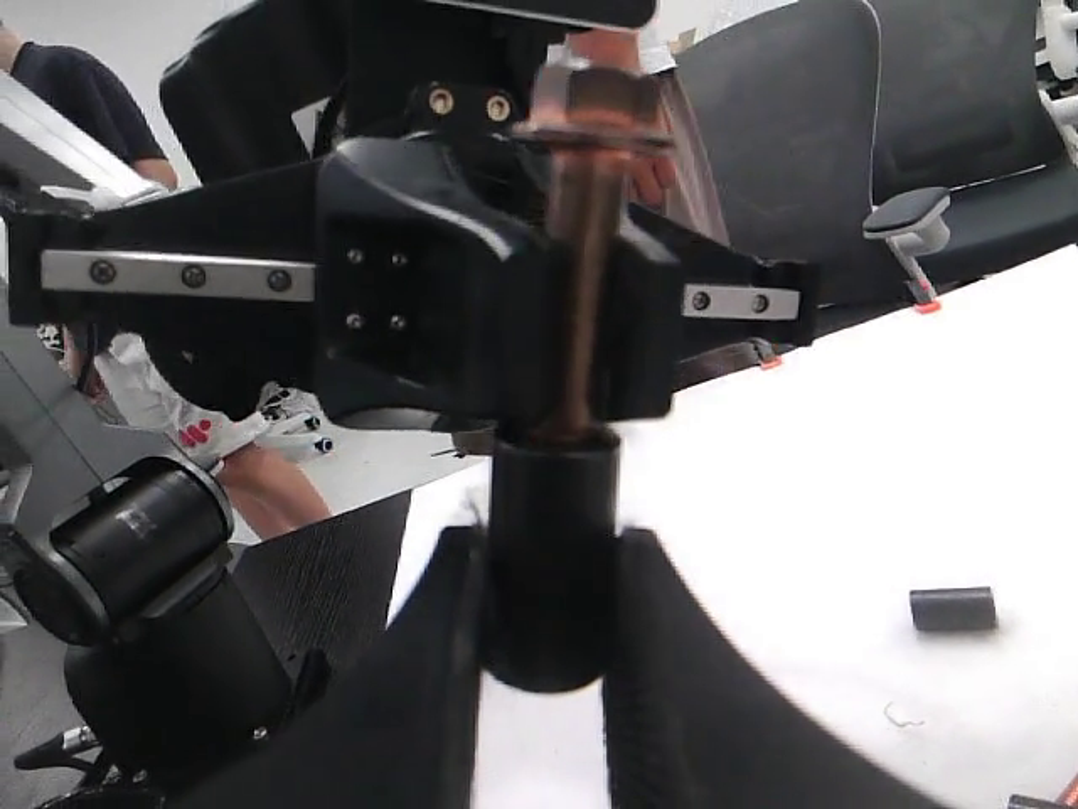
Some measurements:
The estimated depth of the sleeve from the camera is 0.101 metres.
In real life, the sleeve is about 0.031 metres long.
The span of the sleeve from edge to edge is 0.016 metres.
